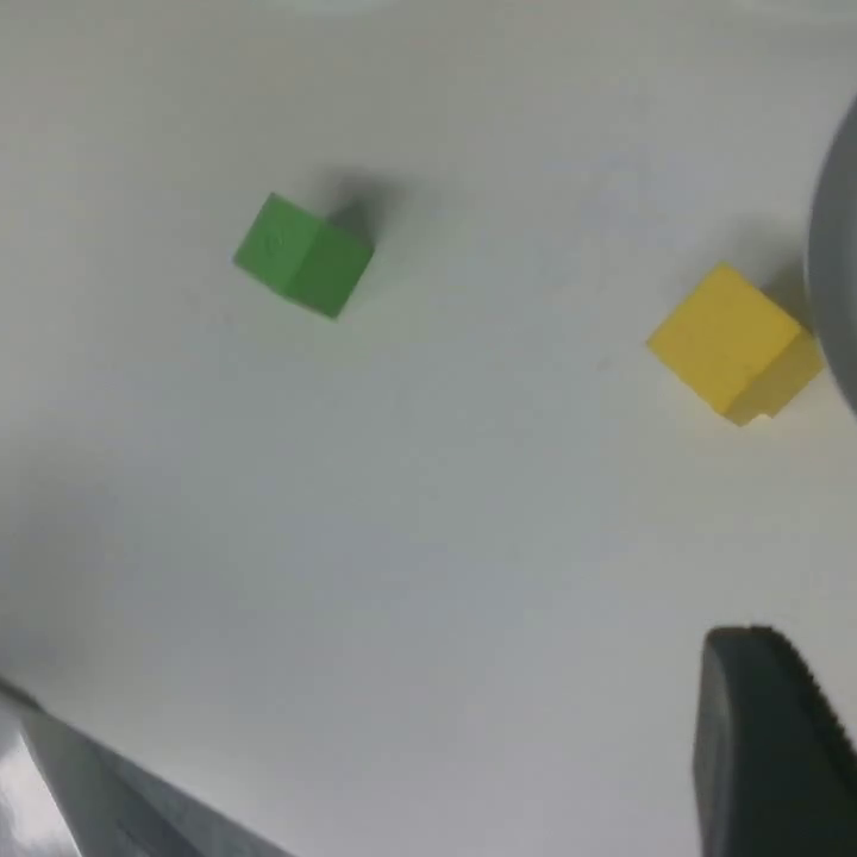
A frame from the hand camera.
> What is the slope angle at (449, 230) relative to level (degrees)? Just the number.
0
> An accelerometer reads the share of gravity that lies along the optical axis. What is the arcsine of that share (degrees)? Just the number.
54
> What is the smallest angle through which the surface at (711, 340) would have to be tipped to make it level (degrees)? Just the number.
2
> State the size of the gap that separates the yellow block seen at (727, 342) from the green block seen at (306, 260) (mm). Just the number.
146
